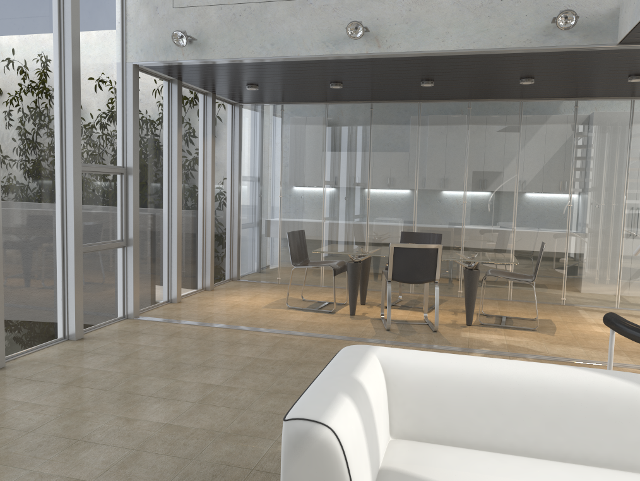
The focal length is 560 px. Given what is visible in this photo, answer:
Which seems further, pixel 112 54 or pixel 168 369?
pixel 112 54

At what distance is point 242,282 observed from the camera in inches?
335

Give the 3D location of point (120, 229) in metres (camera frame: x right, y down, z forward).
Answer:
(-2.10, -0.11, 5.91)

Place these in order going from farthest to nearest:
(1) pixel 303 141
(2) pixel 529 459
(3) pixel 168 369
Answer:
(1) pixel 303 141
(3) pixel 168 369
(2) pixel 529 459

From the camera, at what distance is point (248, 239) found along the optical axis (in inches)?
338

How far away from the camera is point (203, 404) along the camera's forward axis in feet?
12.2

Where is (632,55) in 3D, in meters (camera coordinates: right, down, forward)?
(2.75, -1.63, 4.94)

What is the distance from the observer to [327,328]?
5.84 metres

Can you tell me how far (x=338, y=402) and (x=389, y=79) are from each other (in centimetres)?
500

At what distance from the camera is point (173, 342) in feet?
16.9

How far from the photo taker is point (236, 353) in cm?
491

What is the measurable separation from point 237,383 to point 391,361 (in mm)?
1949

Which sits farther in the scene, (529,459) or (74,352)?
(74,352)

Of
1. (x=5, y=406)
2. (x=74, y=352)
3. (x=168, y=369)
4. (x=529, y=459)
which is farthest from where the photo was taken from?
(x=74, y=352)

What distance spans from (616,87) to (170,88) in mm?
5186

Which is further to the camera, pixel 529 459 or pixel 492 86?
pixel 492 86

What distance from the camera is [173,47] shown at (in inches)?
222

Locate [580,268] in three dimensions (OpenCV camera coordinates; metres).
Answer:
(3.43, 0.36, 7.35)

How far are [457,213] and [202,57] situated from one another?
399 centimetres

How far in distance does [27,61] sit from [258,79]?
2.57 metres

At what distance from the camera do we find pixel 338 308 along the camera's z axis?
269 inches

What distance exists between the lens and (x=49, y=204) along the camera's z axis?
4.90 m

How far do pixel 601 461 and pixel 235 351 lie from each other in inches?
130
